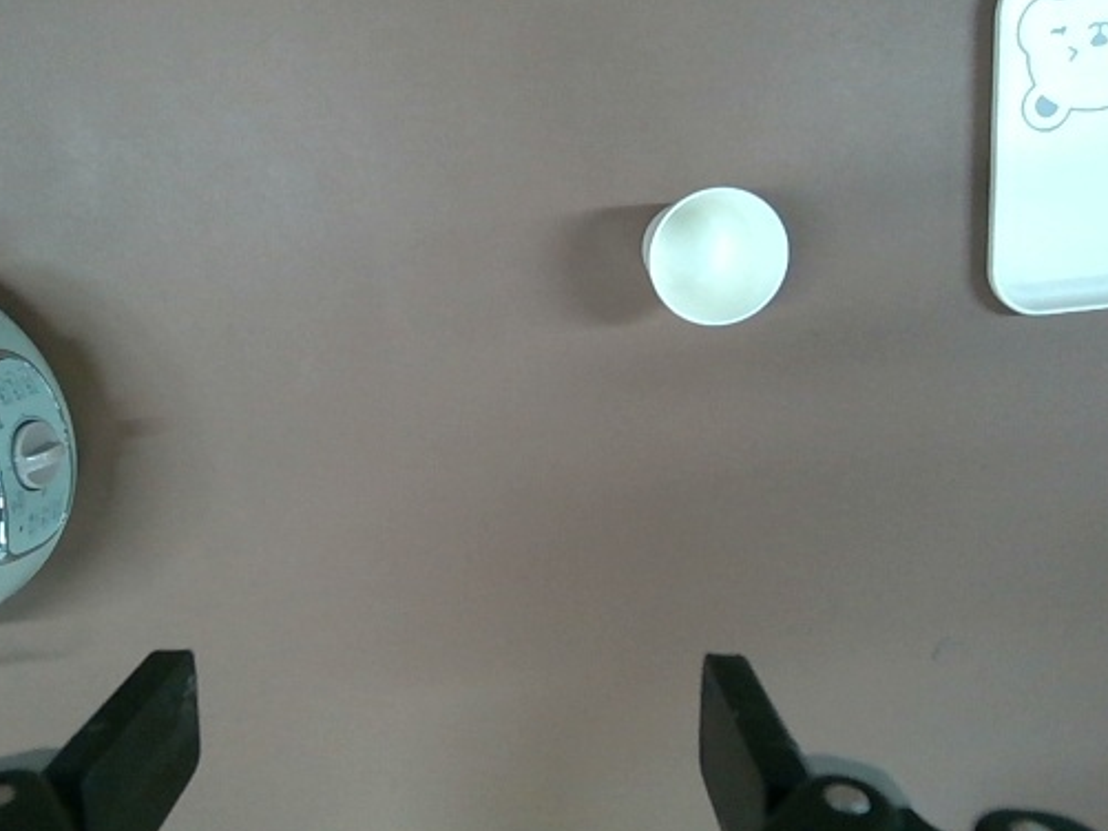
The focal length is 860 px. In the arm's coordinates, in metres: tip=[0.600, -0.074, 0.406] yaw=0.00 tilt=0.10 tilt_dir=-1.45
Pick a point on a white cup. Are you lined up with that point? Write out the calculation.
White cup: at (713, 246)
Where the gripper would land: (479, 355)
Gap right in the image ~ 0.139 m
Gap up in the image ~ 0.071 m
Image right, in the arm's axes = (cos(yaw), sin(yaw)) = (cos(0.00), sin(0.00)) = (1.000, 0.000)
Image up, in the arm's axes = (-sin(yaw), cos(yaw)) = (0.000, 1.000)
Move = gap right * image right + gap up * image up = 0.139 * (1.000, 0.000) + 0.071 * (0.000, 1.000) = (0.139, 0.071) m
Goal = tip + move = (0.600, -0.074) + (0.139, 0.071) = (0.739, -0.003) m
Distance to move = sqrt(0.139**2 + 0.071**2) = 0.156 m
Lined up (within 0.02 m)? 0.156 >= 0.02, so no
